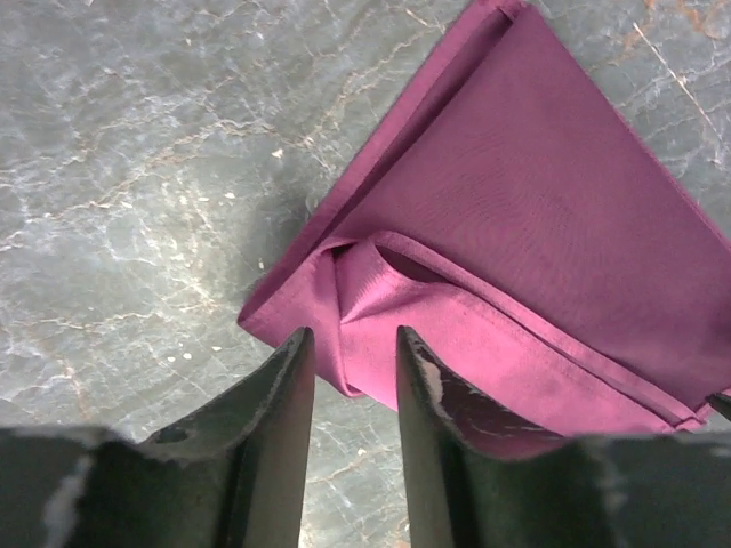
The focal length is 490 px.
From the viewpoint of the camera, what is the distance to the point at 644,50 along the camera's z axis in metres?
0.209

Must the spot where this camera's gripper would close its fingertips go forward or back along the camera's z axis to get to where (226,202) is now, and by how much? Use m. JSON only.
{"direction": "forward", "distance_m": 0.053}

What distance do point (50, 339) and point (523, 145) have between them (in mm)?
221

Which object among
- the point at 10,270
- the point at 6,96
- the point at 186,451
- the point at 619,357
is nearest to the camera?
the point at 186,451

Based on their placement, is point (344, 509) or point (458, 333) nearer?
point (458, 333)

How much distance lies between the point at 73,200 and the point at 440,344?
16.7 cm

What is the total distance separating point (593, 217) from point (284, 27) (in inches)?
6.30

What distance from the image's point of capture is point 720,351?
0.905 feet

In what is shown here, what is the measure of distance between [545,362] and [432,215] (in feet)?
0.319

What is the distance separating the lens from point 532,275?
23.9 cm

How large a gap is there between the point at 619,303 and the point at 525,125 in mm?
109

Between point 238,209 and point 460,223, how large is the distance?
9.7cm

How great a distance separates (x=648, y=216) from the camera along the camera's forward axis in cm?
23.8

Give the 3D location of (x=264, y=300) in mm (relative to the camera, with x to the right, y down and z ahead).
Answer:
(-43, 11, 208)

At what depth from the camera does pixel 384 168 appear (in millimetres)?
208

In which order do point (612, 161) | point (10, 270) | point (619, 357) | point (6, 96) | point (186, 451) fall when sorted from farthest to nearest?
point (619, 357) > point (612, 161) > point (10, 270) > point (6, 96) > point (186, 451)

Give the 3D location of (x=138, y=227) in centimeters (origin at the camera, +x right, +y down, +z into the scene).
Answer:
(-9.2, -1.9, 20.0)

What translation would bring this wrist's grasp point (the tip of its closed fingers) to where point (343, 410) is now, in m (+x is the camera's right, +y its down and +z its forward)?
(-0.008, 0.050, 0.100)

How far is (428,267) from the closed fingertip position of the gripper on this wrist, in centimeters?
8.2

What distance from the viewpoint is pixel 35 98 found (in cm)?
17.7

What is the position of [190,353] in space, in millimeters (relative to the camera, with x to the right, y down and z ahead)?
(-80, 36, 223)

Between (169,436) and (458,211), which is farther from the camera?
(458,211)

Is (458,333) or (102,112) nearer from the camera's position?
(102,112)

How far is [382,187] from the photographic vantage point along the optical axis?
21.0 cm

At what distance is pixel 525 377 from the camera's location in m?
0.251

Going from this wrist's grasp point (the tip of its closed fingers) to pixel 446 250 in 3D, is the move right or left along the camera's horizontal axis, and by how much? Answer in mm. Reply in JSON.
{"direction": "right", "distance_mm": 40}

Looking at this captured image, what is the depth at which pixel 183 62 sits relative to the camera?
0.181 m
